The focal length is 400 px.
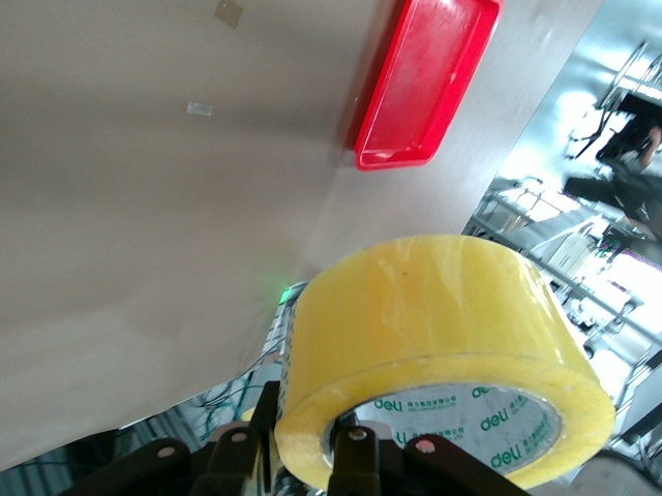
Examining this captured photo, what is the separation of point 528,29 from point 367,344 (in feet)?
3.397

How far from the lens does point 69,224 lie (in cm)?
46.2

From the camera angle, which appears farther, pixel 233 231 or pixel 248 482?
pixel 233 231

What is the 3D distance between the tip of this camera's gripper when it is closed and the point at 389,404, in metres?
0.046

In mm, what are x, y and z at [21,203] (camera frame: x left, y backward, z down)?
(326, -414, -52)

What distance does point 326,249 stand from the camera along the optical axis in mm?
883

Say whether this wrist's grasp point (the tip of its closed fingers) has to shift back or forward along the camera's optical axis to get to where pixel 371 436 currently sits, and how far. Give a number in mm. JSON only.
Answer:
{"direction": "back", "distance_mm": 47}

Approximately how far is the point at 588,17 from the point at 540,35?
247mm

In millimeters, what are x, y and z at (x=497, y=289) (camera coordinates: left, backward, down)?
(-49, -120, 11)

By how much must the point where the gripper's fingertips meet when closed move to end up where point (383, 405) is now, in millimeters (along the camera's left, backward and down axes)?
(-34, -25, 10)

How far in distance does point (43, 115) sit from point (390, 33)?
48.4cm

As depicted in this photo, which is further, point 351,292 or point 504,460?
point 504,460

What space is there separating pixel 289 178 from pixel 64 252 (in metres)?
0.335

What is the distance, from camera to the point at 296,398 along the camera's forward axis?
0.118 meters

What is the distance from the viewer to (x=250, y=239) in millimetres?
691

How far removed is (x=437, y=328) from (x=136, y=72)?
0.434 metres

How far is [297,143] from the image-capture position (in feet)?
2.059

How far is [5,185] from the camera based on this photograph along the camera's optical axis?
0.395m

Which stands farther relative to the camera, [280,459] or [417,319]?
[280,459]

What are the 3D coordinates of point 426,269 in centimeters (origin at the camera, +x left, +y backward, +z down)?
(-2.9, -12.6, 0.5)

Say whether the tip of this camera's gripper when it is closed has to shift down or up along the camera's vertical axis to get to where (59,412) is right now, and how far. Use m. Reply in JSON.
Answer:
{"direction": "down", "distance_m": 0.193}

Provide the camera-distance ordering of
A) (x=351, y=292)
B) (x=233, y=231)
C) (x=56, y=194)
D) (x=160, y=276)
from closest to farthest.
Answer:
(x=351, y=292) < (x=56, y=194) < (x=160, y=276) < (x=233, y=231)

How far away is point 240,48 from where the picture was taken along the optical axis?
0.471m

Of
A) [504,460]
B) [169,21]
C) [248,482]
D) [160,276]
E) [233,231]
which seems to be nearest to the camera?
[248,482]

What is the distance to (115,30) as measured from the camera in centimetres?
37.8

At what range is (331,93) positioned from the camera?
2.010 feet

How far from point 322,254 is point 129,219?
44.2 centimetres
